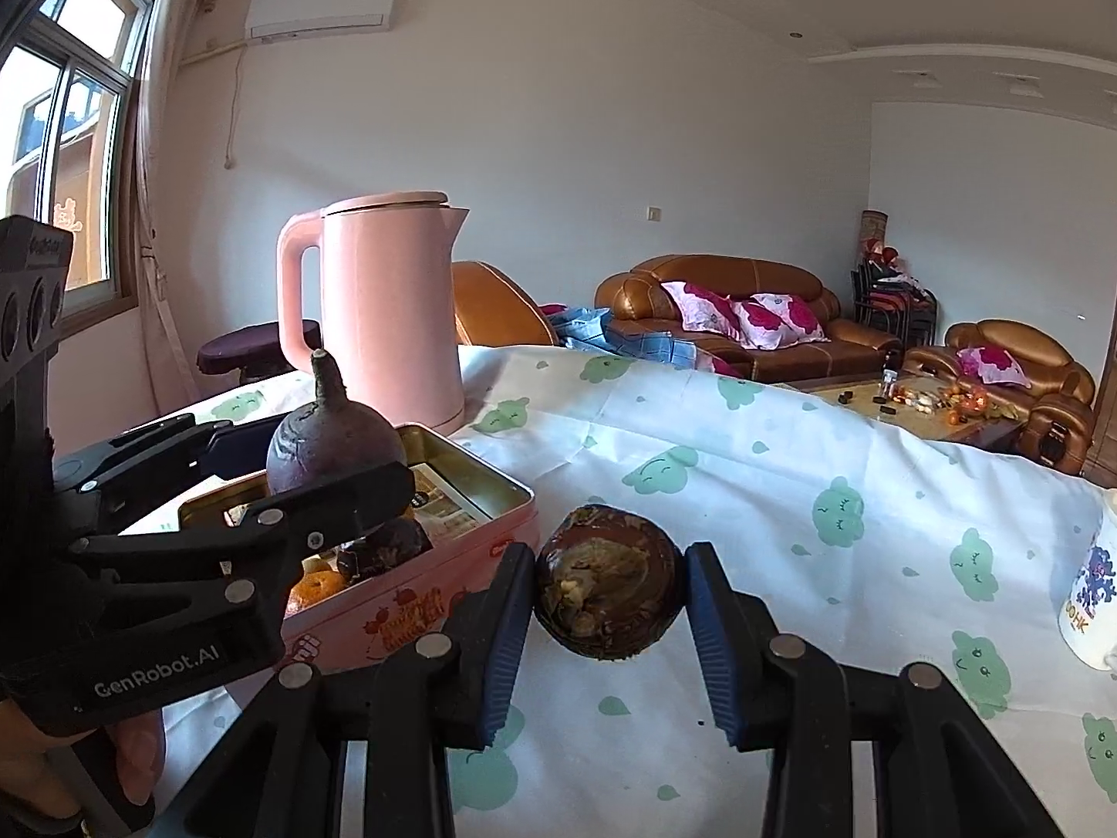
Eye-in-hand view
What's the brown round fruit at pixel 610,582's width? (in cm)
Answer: 3.6 cm
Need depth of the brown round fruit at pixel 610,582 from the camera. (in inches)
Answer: About 4.1 in.
